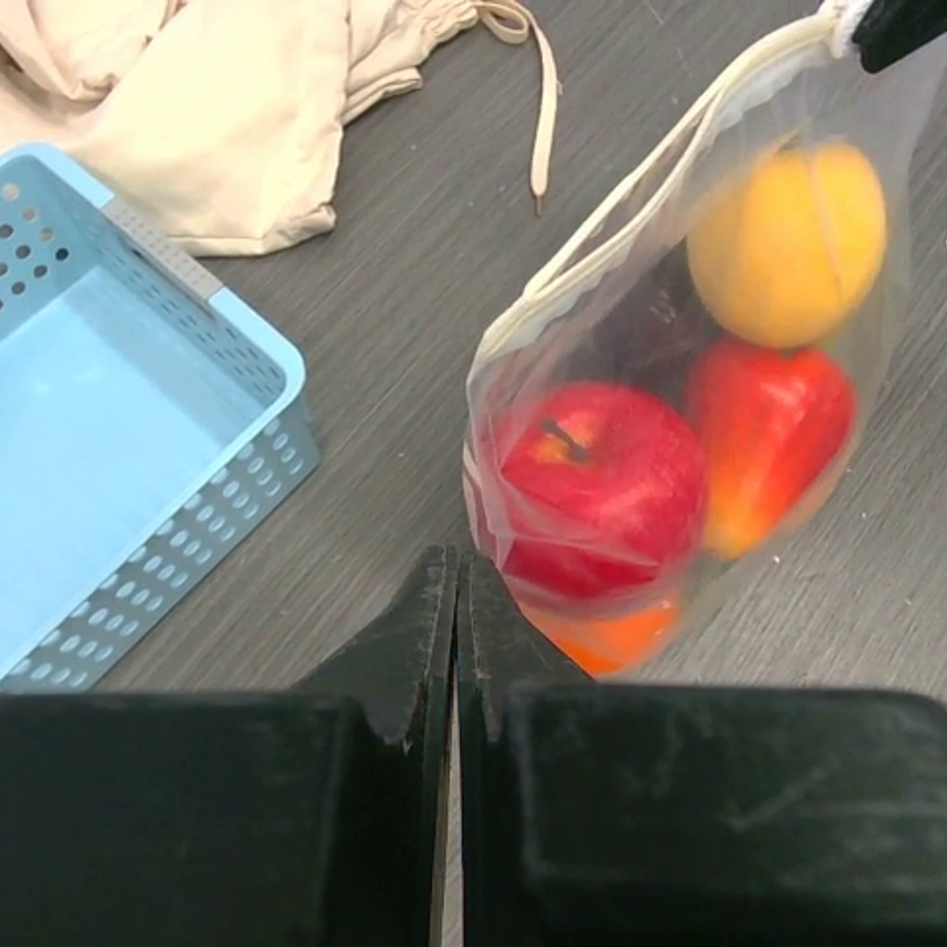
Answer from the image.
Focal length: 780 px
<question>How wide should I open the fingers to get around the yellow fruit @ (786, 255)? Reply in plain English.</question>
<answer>Maybe 61mm.</answer>
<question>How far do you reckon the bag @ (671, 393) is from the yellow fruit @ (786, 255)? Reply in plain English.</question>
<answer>Close to 51mm.</answer>
